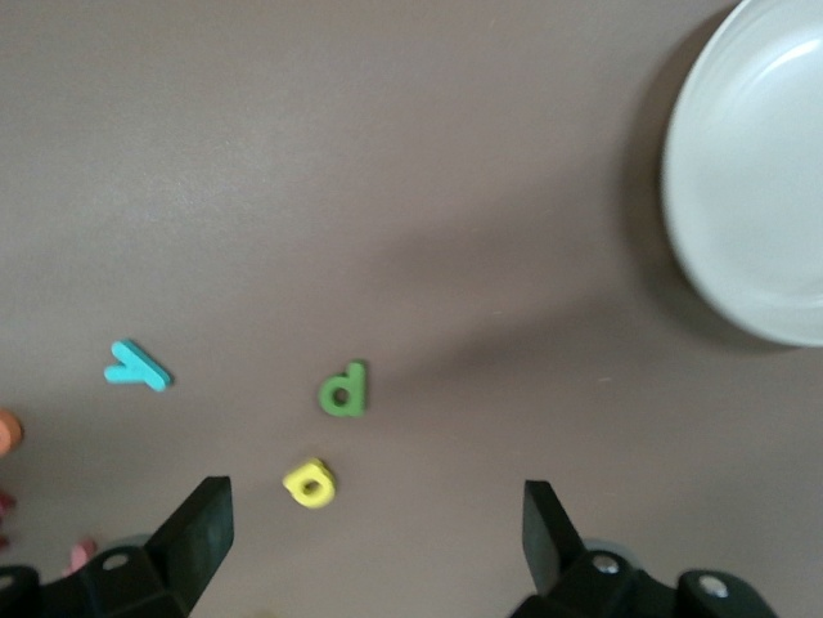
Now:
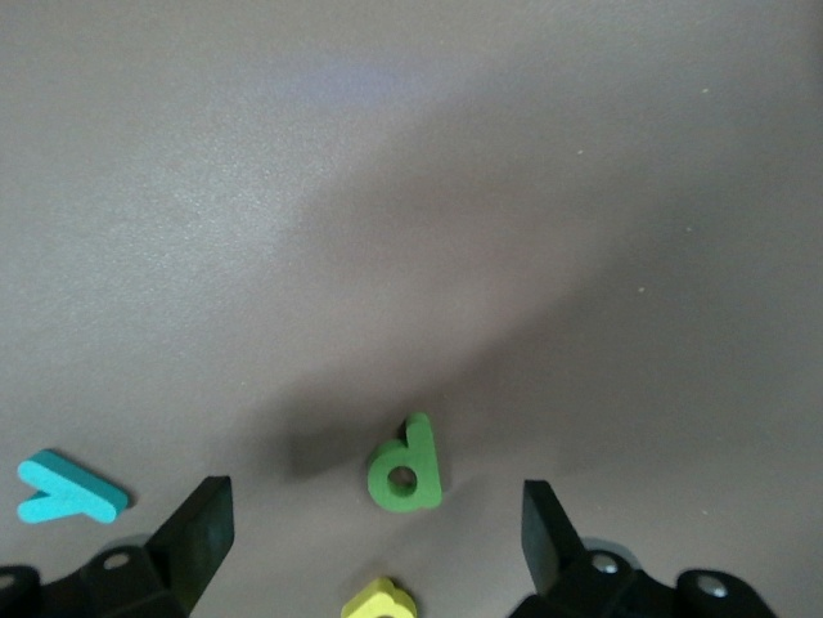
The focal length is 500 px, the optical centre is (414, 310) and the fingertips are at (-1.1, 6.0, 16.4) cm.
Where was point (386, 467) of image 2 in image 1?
[331, 386]
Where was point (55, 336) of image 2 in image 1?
[151, 271]
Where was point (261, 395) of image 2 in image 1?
[266, 331]
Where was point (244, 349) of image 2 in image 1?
[263, 302]
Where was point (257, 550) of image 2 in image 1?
[241, 426]
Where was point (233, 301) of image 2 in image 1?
[263, 272]
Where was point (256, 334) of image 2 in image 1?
[272, 294]
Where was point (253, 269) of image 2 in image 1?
[280, 255]
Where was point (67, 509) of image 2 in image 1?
[135, 376]
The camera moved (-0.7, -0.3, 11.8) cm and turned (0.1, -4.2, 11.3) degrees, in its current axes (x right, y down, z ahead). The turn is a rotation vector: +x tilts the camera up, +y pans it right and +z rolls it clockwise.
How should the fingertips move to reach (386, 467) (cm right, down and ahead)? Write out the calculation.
Match in image 1: (331, 386)
Lens distortion: small
Without the rotation = (331, 386) rotated by (-0.1, 4.2, -11.3) degrees = (384, 397)
Parallax in y = 397 - 467 = -70 px
Pixels from centre = 397 - 310 = 87 px
Depth = (focal length * move down - pixels from centre * move ahead) / parallax = (500 * (-0.3) - 87 * 11.8) / (-70) = (-150 - 1026.6) / (-70) = -1176.6 / (-70) = 16.8 cm
Right of the camera = (x - centre x) * depth / focal length = (386 - 414) * 16.8 / 500 = -0.9 cm
Down from the camera = (y - centre y) * depth / focal length = (467 - 310) * 16.8 / 500 = 5.3 cm
Offset = (right, down, depth) - fingertips = (-0.9, 5.3, 16.8) - (-1.1, 6.0, 16.4) = (0.2, -0.7, 0.4) cm
Between the fingers? maybe
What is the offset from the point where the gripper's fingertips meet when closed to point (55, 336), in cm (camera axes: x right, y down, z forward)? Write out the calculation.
Match in image 1: (151, 271)
Lens distortion: small
Without the rotation = (151, 271) rotated by (-0.1, 4.2, -11.3) degrees = (194, 320)
Parallax in x = 194 - 55 = 139 px
Pixels from centre = 194 - 414 = -220 px
Depth = (focal length * move right - pixels from centre * move ahead) / parallax = (500 * (-0.7) - (-220) * 11.8) / 139 = (-350 - (-2596)) / 139 = 2246 / 139 = 16.2 cm
Right of the camera: about -11.8 cm
Down from the camera: about 0.8 cm
Offset = (right, down, depth) - fingertips = (-11.8, 0.8, 16.2) - (-1.1, 6.0, 16.4) = (-10.7, -5.2, -0.2) cm
Between the fingers? no
